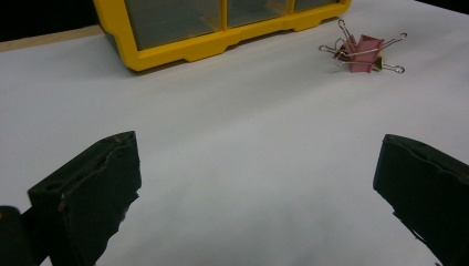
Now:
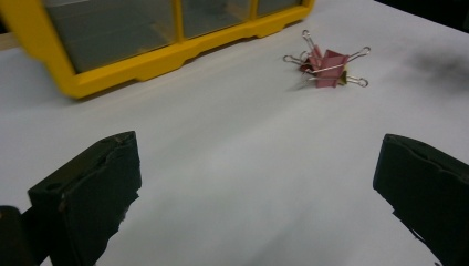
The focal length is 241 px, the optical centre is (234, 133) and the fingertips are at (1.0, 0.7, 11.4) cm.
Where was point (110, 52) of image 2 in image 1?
[165, 34]
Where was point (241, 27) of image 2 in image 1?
[280, 19]
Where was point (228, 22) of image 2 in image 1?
[267, 15]
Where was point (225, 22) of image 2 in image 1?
[264, 16]
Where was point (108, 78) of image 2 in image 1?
[163, 55]
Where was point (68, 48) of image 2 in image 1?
[134, 29]
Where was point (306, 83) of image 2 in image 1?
[340, 68]
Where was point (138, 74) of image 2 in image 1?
[187, 55]
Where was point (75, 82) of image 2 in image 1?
[137, 56]
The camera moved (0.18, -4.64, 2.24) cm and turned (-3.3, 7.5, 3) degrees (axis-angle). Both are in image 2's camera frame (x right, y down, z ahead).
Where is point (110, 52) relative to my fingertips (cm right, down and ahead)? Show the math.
In image 1: (165, 34)
Lens distortion: small
Corrected for the turn = (165, 34) rotated by (3.3, -7.5, -3) degrees = (121, 17)
Disparity in y = 17 - 52 = -35 px
Pixels from centre = 17 - 133 = -116 px
Depth = (focal length * move down - pixels from centre * move ahead) / disparity = (241 * (-4.64) - (-116) * 2.24) / (-35) = (-1118.24 - (-259.84)) / (-35) = -858.4 / (-35) = 24.5 cm
Right of the camera = (x - centre x) * depth / focal length = (110 - 234) * 24.5 / 241 = -12.6 cm
Down from the camera = (y - centre y) * depth / focal length = (52 - 133) * 24.5 / 241 = -8.2 cm
From the fingertips = (right, down, depth) - fingertips = (-12.6, -8.2, 24.5) - (1.0, 0.7, 11.4) = (-13.6, -8.9, 13.1) cm
Is that point where the fingertips would close? no
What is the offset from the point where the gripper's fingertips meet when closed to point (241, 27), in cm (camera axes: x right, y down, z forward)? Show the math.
In image 1: (280, 19)
Lens distortion: small
Corrected for the turn = (280, 19) rotated by (3.3, -7.5, -3) degrees = (242, 2)
Disparity in y = 2 - 27 = -25 px
Pixels from centre = 2 - 133 = -131 px
Depth = (focal length * move down - pixels from centre * move ahead) / disparity = (241 * (-4.64) - (-131) * 2.24) / (-25) = (-1118.24 - (-293.44)) / (-25) = -824.8 / (-25) = 33.0 cm
Right of the camera = (x - centre x) * depth / focal length = (241 - 234) * 33.0 / 241 = 1.0 cm
Down from the camera = (y - centre y) * depth / focal length = (27 - 133) * 33.0 / 241 = -14.5 cm
From the fingertips = (right, down, depth) - fingertips = (1.0, -14.5, 33.0) - (1.0, 0.7, 11.4) = (0.0, -15.2, 21.6) cm
Is that point where the fingertips would close? no
